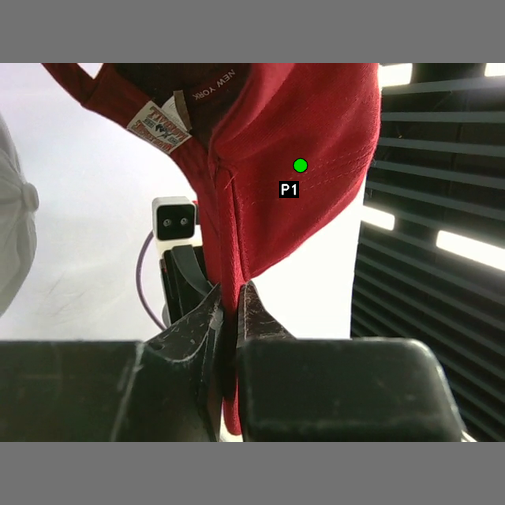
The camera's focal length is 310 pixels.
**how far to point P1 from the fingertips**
65 millimeters

